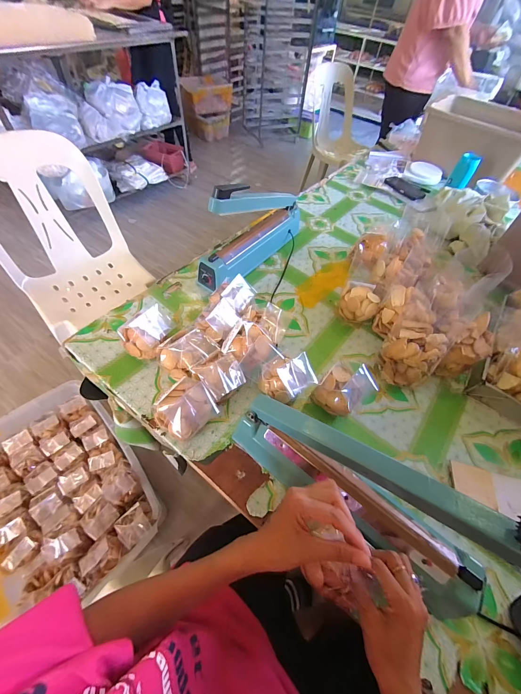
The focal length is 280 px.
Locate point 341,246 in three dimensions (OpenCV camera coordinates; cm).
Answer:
(26.5, -33.0, 90.8)

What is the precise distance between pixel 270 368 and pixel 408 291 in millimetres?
364

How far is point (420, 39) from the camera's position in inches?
54.58

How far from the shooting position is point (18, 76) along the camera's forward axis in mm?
1479

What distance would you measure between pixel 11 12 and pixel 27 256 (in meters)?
1.06

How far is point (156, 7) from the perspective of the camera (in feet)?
5.51

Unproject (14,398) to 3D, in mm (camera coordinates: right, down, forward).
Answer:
(-1039, 216, 1175)

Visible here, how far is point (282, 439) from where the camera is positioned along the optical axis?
445 mm

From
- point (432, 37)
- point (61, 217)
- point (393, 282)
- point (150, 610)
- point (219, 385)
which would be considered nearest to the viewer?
point (150, 610)

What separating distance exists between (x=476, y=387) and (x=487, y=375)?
3.7 centimetres

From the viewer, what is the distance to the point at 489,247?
2.908 feet

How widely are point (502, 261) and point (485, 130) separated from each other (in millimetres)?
937

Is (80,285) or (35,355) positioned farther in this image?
(35,355)

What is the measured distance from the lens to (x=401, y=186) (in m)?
1.26

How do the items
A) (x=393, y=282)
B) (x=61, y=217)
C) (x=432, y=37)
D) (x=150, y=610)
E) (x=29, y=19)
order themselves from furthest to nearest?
1. (x=432, y=37)
2. (x=29, y=19)
3. (x=61, y=217)
4. (x=393, y=282)
5. (x=150, y=610)

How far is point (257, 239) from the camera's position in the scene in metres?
0.77

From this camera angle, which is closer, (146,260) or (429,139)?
(429,139)

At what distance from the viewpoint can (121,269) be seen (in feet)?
3.54

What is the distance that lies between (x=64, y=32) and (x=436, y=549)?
2153 millimetres

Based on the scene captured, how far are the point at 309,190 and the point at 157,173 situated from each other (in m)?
1.43

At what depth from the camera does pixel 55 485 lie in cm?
88.5

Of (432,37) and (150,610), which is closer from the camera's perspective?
(150,610)

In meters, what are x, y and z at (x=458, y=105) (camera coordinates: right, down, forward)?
(0.986, -1.207, 1.387)
